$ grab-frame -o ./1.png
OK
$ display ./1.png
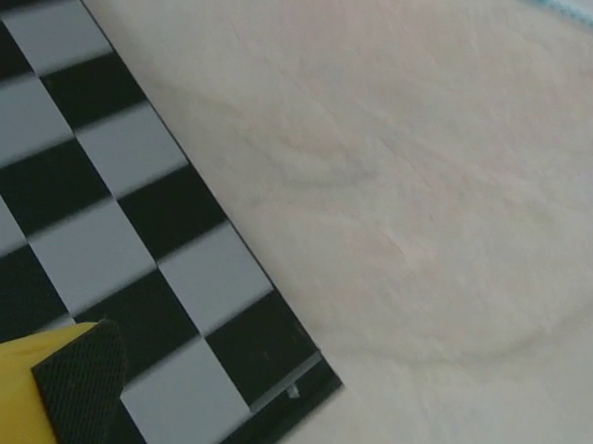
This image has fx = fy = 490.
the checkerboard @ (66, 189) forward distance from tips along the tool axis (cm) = 14
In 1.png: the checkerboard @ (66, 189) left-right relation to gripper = left
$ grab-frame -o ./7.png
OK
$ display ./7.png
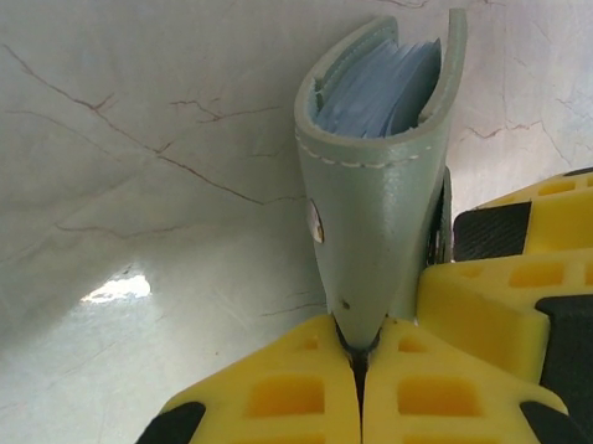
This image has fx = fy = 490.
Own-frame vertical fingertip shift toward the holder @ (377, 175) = up
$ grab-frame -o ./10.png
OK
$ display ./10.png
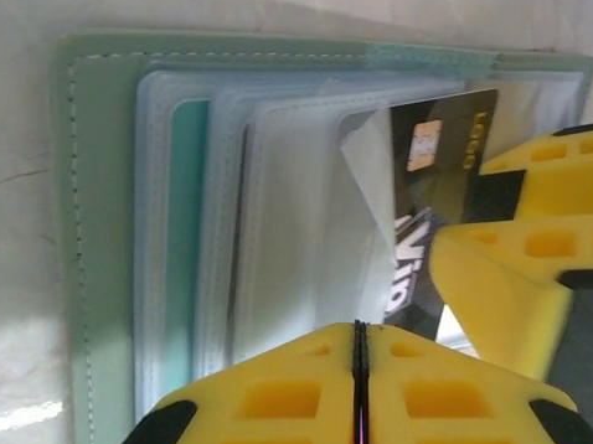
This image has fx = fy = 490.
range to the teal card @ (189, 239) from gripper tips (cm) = 4
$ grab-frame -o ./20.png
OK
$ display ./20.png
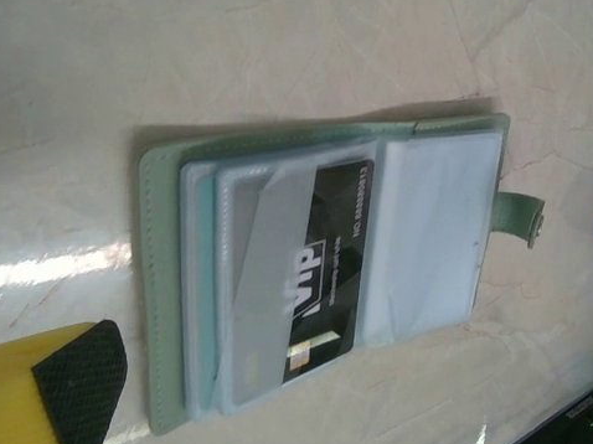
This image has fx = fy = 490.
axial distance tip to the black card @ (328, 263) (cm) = 7
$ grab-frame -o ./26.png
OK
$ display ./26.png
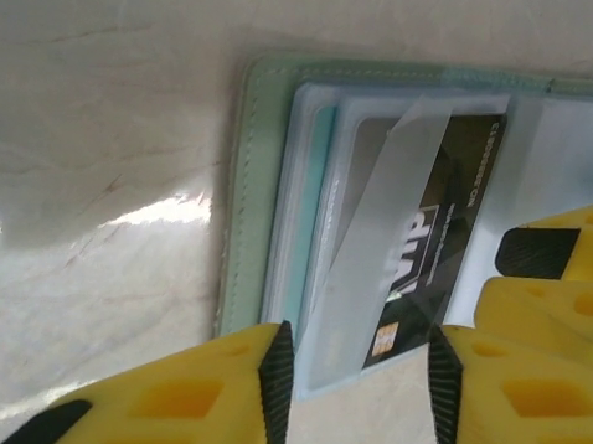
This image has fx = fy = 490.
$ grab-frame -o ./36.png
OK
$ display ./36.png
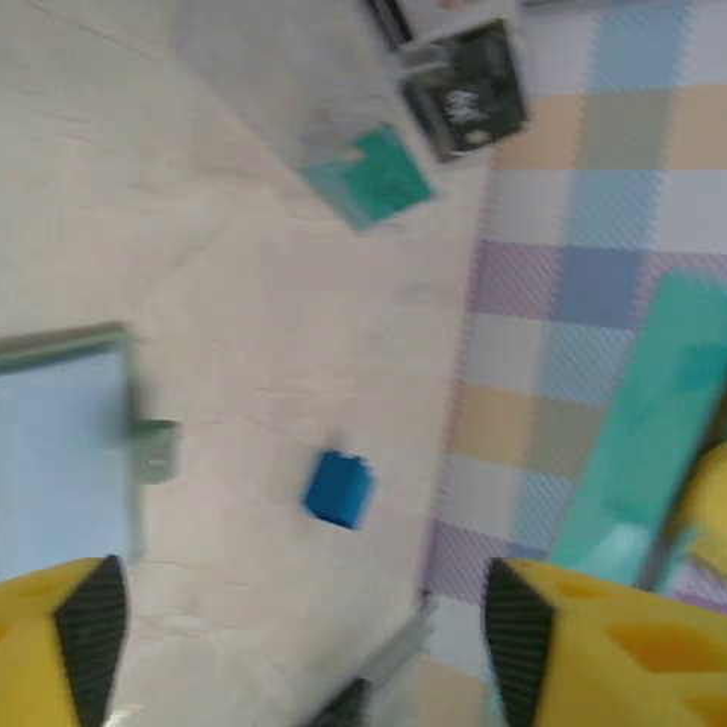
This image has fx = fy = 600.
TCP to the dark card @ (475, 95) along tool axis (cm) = 29
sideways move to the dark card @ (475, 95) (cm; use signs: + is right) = 10
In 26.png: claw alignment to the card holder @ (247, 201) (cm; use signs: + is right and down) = [-3, -1]
